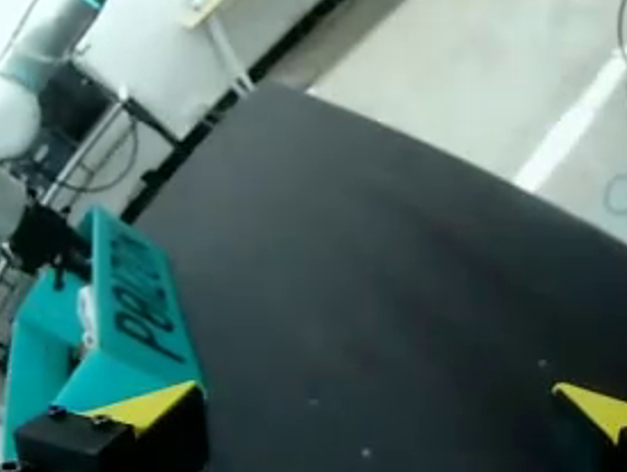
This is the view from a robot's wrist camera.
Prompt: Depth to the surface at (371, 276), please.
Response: 0.490 m

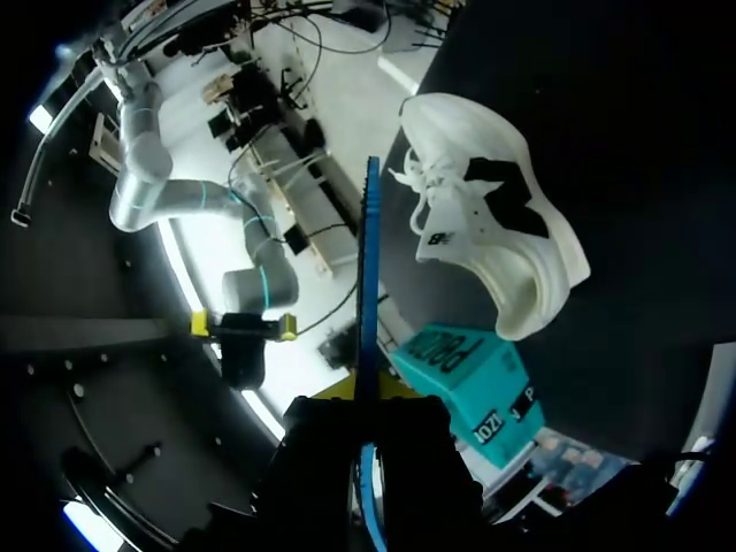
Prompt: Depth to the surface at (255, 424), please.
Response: 2.581 m

